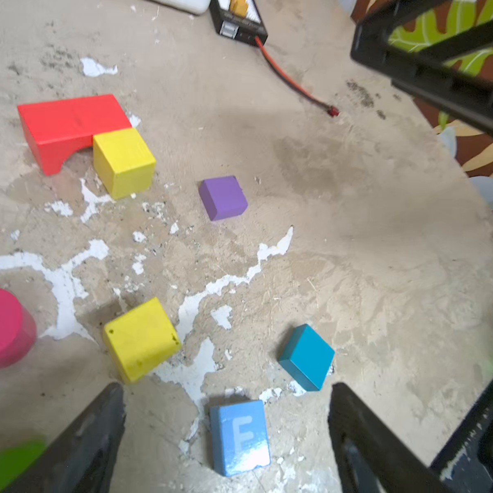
- Which direction, right or left in the image, do you nudge the yellow cube at column 139, row 336 to move it farther from the red block at column 60, row 124?
(A) left
(B) right
- B
- Which side of the yellow cube at column 139, row 336, right or left as the camera sees it, would you poke so that it slides farther from the red block at column 60, row 124?
(A) right
(B) left
- B
- If paint floods the photo upward from the bottom, does the yellow cube at column 139, row 336 stay clear of it longer than the red block at column 60, row 124?
(A) no
(B) yes
- A
